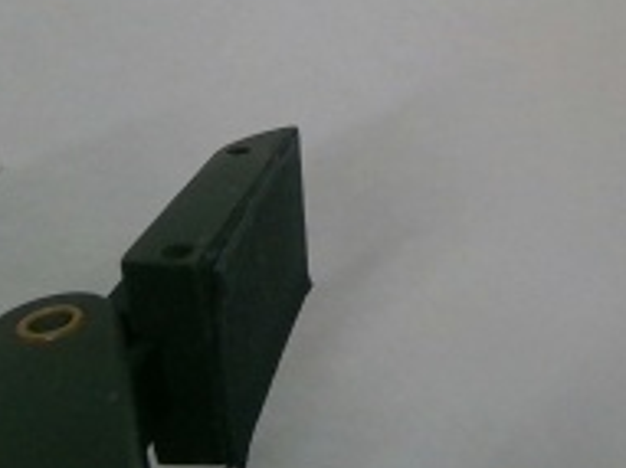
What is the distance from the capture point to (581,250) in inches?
6.88

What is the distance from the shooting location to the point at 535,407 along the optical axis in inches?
6.13

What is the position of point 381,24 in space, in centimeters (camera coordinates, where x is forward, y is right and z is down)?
(18.3, 1.8, -5.5)

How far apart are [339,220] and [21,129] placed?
0.065 metres

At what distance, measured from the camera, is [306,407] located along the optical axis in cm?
14.4

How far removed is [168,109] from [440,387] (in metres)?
0.083

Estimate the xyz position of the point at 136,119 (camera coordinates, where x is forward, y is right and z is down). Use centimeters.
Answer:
(15.6, -3.6, -2.4)

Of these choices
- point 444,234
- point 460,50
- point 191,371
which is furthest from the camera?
point 460,50

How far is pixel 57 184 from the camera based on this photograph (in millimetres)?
147

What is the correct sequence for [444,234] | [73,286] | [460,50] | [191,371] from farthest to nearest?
[460,50] → [444,234] → [73,286] → [191,371]

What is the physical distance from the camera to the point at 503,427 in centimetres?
15.2

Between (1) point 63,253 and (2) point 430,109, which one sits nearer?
(1) point 63,253

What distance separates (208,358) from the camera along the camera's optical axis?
0.076m

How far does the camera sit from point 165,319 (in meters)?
0.075

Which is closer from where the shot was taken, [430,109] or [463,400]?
[463,400]

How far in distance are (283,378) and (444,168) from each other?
2.51 inches

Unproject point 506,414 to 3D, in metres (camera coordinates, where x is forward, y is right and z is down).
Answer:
(0.154, 0.042, 0.039)

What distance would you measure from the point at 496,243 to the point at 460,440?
4.7 centimetres

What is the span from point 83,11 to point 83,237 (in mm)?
52

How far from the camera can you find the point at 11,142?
14.8 cm

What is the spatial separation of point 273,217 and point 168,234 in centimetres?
1.7

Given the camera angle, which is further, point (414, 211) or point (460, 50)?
point (460, 50)

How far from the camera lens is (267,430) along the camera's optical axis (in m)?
0.140
